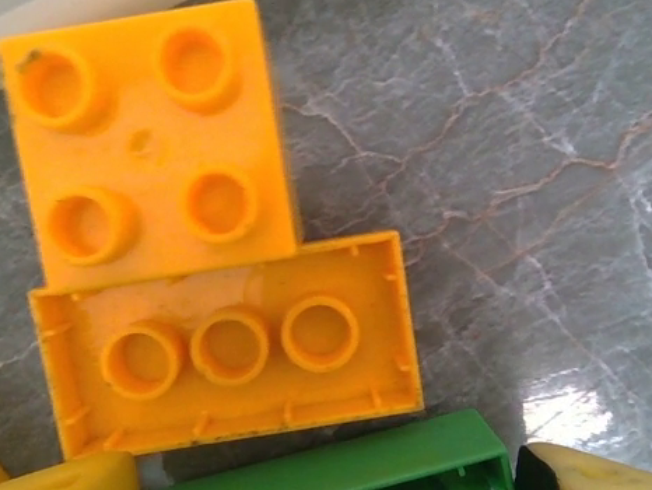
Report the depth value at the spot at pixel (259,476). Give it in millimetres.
~99 mm.
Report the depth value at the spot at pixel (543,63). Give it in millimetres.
~105 mm.
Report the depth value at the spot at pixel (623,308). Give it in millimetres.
~108 mm.
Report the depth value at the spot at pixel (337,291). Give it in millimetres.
~96 mm.
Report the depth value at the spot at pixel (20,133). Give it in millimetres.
~66 mm.
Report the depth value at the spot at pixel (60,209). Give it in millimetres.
~66 mm.
